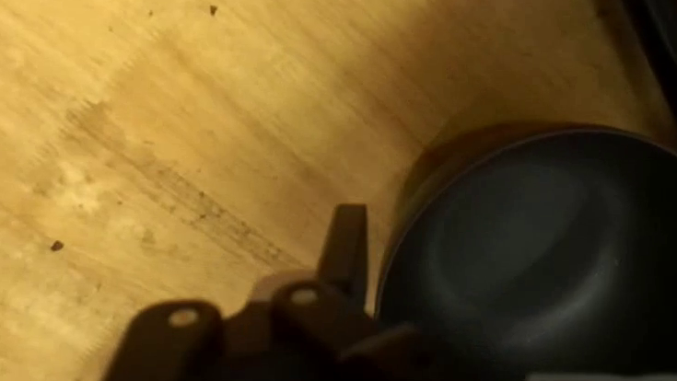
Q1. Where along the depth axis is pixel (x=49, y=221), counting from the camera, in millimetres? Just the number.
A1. 357

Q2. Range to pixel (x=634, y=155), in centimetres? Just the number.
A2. 29.7

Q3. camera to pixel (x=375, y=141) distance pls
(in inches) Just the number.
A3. 13.5

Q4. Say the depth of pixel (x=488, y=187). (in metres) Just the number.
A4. 0.341

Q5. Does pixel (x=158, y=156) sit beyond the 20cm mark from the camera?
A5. Yes.

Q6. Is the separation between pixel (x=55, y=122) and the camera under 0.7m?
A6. Yes.

